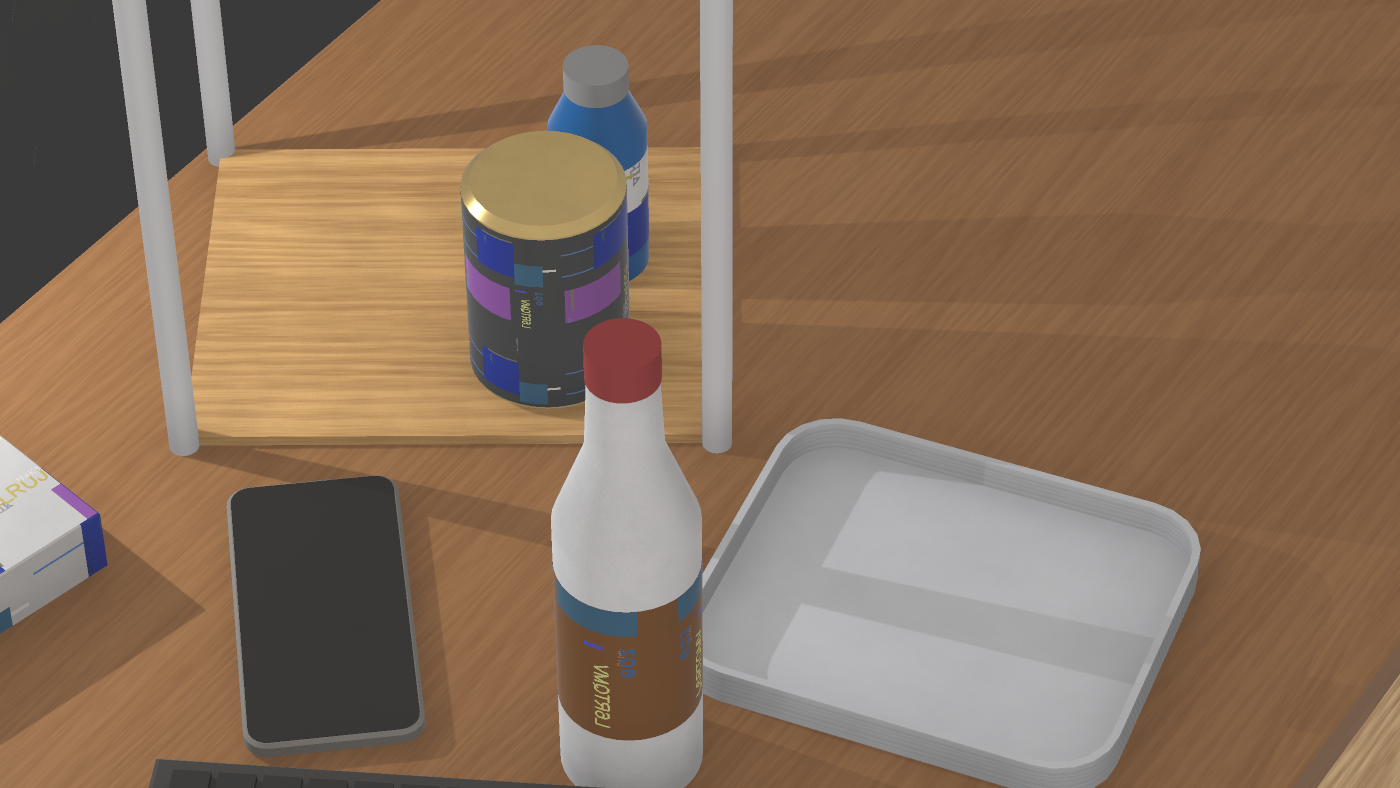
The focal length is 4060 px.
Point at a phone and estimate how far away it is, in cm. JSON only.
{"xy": [323, 617], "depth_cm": 175.6}
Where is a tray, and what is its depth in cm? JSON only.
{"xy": [945, 605], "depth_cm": 176.7}
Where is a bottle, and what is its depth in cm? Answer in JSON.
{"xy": [627, 580], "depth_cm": 159.6}
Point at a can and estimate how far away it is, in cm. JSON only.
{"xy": [542, 262], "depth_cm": 179.0}
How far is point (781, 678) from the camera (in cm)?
173.5
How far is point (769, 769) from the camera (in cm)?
170.1
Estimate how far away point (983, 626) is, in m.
1.757
